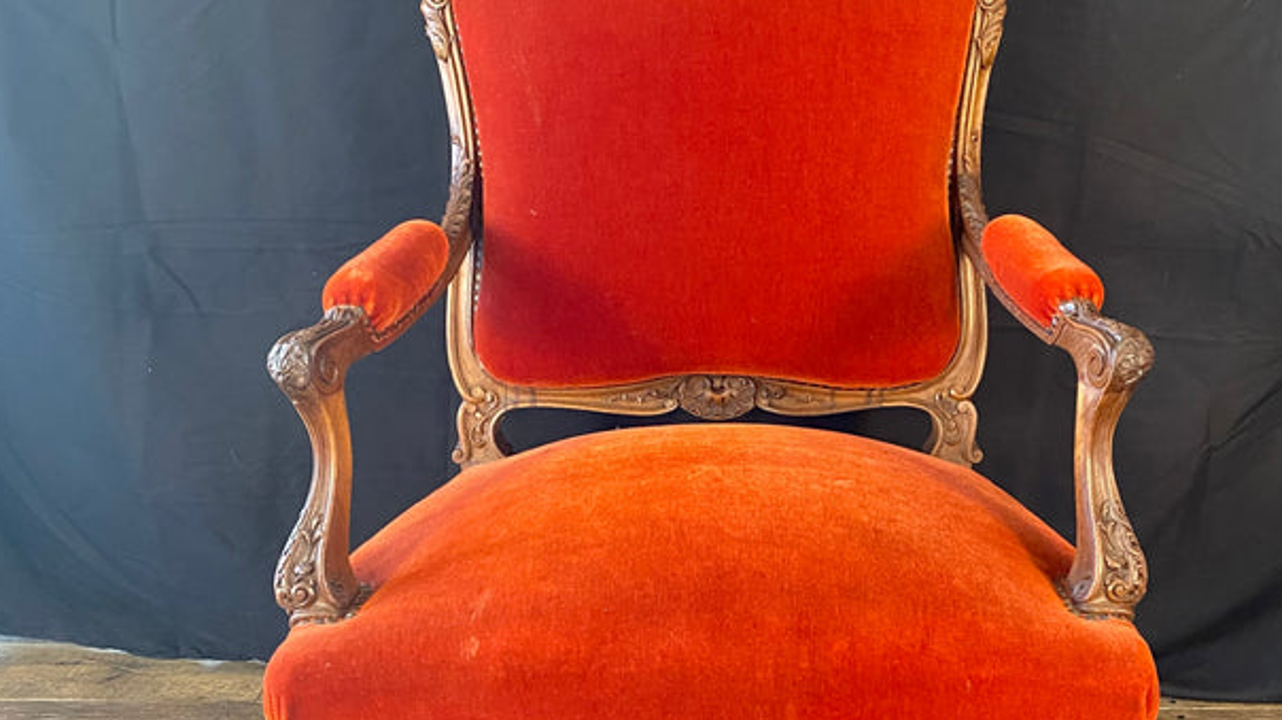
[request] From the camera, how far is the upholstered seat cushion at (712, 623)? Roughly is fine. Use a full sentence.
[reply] The upholstered seat cushion at (712, 623) appears at a camera distance of 120 centimetres.
